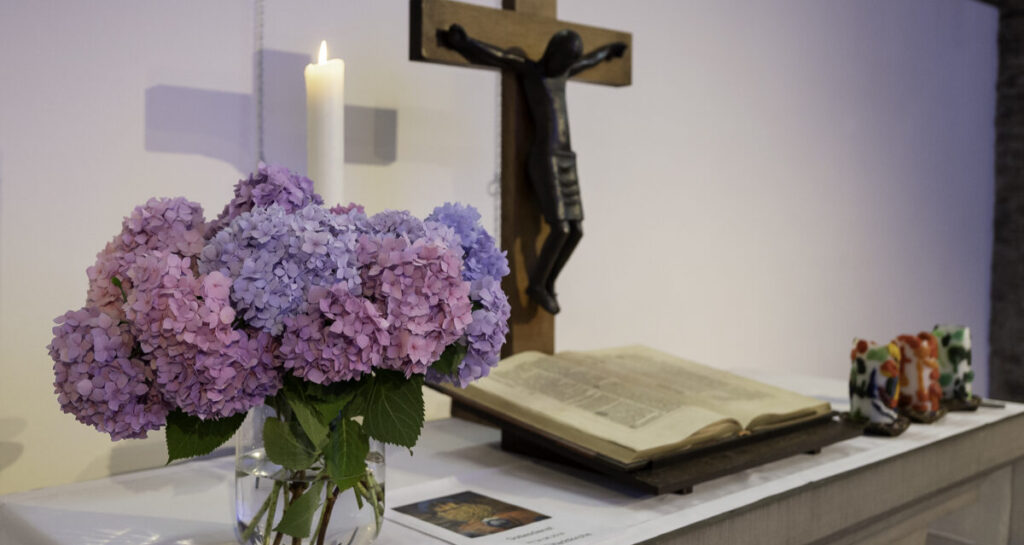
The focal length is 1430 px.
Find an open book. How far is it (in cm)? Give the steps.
Location: (632, 402)
Opposite edges: (448, 389), (828, 411)
Size in pixels = sqrt((828 - 448)**2 + (411 - 389)**2) = 381 px
Physical size ~ 40.4 cm
Distance = focal length * physical size / size in pixels = 1430 * 40.4 / 381 = 151.6 cm
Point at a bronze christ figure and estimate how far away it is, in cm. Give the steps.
Location: (546, 139)
Opposite edges: (548, 41), (558, 309)
Size in pixels = sqrt((558 - 548)**2 + (309 - 41)**2) = 268 px
Physical size ~ 30.7 cm
Distance = focal length * physical size / size in pixels = 1430 * 30.7 / 268 = 163.8 cm
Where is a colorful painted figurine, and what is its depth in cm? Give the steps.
Location: (876, 387)
Opposite edges: (868, 341), (883, 434)
Size in pixels = sqrt((883 - 868)**2 + (434 - 341)**2) = 94 px
Physical size ~ 10.6 cm
Distance = focal length * physical size / size in pixels = 1430 * 10.6 / 94 = 161.3 cm
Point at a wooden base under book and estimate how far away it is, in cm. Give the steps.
Location: (676, 464)
Opposite edges: (452, 415), (860, 433)
Size in pixels = sqrt((860 - 452)**2 + (433 - 415)**2) = 408 px
Physical size ~ 41.2 cm
Distance = focal length * physical size / size in pixels = 1430 * 41.2 / 408 = 144.4 cm
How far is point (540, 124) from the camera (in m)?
1.639
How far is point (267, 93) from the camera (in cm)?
163.6
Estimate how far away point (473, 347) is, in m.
1.139
